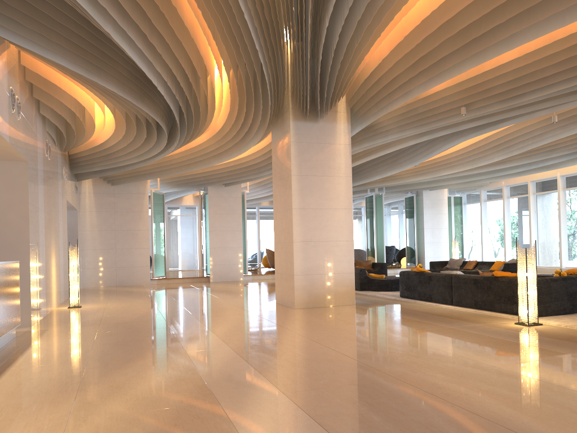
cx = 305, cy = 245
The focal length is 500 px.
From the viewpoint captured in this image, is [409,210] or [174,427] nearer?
[174,427]

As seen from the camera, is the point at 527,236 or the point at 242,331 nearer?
the point at 242,331

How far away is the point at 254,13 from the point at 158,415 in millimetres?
4203

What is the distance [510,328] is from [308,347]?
2770mm

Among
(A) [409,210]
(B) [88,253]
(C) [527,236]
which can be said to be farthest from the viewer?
(A) [409,210]

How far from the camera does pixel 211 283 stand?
57.1 feet

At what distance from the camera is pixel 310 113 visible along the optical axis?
949 cm

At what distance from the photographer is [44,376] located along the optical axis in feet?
15.1

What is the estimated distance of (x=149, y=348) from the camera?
5.83 metres

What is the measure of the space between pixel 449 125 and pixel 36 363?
881 centimetres

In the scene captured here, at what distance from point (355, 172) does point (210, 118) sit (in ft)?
27.0

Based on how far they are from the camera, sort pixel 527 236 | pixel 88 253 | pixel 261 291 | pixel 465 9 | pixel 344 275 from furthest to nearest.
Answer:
1. pixel 527 236
2. pixel 88 253
3. pixel 261 291
4. pixel 344 275
5. pixel 465 9

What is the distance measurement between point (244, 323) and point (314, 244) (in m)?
2.45

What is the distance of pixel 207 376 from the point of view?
14.5 feet

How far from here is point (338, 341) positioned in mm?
5945

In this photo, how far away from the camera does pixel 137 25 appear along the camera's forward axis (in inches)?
234

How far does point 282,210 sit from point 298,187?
0.73m

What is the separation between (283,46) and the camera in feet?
23.5

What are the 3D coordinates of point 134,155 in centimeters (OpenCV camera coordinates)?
(-436, -229, 1272)

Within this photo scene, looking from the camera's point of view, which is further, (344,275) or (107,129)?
(107,129)

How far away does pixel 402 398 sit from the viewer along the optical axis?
362 centimetres

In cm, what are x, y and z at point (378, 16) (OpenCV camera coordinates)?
(89, -281, 615)

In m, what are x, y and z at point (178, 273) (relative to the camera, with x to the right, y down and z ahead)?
(-5.70, 1.25, 22.46)
